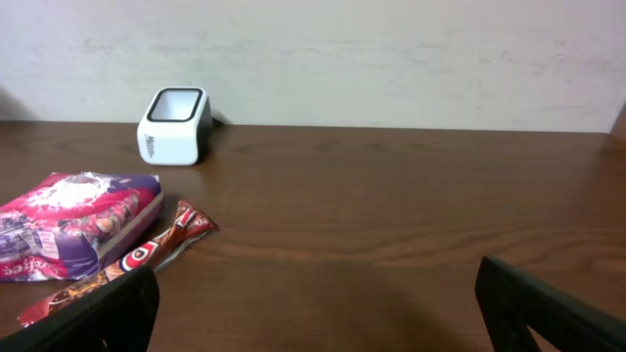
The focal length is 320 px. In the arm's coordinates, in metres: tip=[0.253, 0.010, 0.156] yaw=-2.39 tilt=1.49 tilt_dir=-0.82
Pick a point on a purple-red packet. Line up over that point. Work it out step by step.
Purple-red packet: at (72, 224)
Where the gripper would land: below the image
Gap right in the image ≈ -0.204 m
Gap up in the image ≈ 0.147 m
Image right, in the arm's axes = (cos(yaw), sin(yaw)) = (cos(-2.39), sin(-2.39)) = (-0.731, -0.683)
Image up, in the arm's axes = (-sin(yaw), cos(yaw)) = (0.683, -0.731)
Move = gap right × image right + gap up × image up = -0.204 × (-0.731, -0.683) + 0.147 × (0.683, -0.731) = (0.250, 0.032) m
New position = tip + move = (0.253, 0.010) + (0.250, 0.032) = (0.503, 0.042) m
Length of the move = √(0.250² + 0.032²) = 0.252 m
Lined up before the move (within 0.02 m)? 0.252 ≥ 0.02, so no
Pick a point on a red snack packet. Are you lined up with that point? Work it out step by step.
Red snack packet: at (192, 225)
Where the gripper would land: below the image
Gap right in the image ≈ -0.126 m
Gap up in the image ≈ 0.197 m
Image right, in the arm's axes = (cos(yaw), sin(yaw)) = (cos(-2.39), sin(-2.39)) = (-0.731, -0.683)
Image up, in the arm's axes = (-sin(yaw), cos(yaw)) = (0.683, -0.731)
Move = gap right × image right + gap up × image up = -0.126 × (-0.731, -0.683) + 0.197 × (0.683, -0.731) = (0.227, -0.058) m
New position = tip + move = (0.253, 0.010) + (0.227, -0.058) = (0.480, -0.048) m
Length of the move = √(0.227² + (-0.058)²) = 0.234 m
Lined up (within 0.02 m)? 0.234 ≥ 0.02, so no
